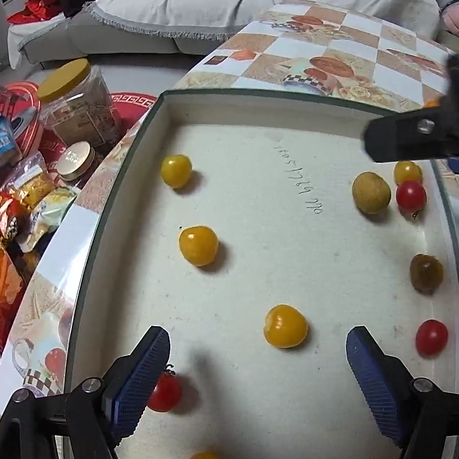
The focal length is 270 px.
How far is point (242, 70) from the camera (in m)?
0.24
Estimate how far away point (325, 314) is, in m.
0.15
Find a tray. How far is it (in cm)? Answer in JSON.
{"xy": [344, 107], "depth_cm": 17.9}
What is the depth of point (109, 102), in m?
0.41
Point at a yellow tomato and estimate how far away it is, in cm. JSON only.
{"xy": [285, 326], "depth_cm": 12.7}
